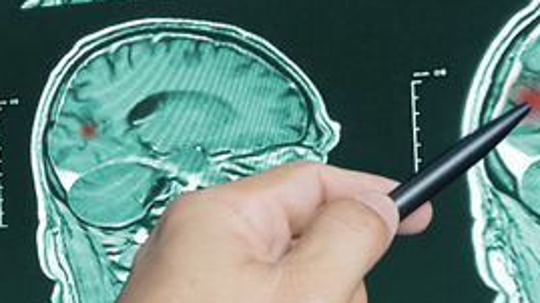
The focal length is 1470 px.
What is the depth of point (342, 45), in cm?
52.3
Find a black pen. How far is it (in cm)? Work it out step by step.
Location: (456, 161)
Edge pixels: (398, 205), (528, 105)
Apparent size = sqrt((528 - 398)^2 + (205 - 105)^2) = 164 px
Physical size ≈ 5.0 cm
Depth = focal length * physical size / apparent size = 1470 * 5.0 / 164 = 44.8 cm
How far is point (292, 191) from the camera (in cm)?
43.7
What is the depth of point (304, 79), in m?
0.530
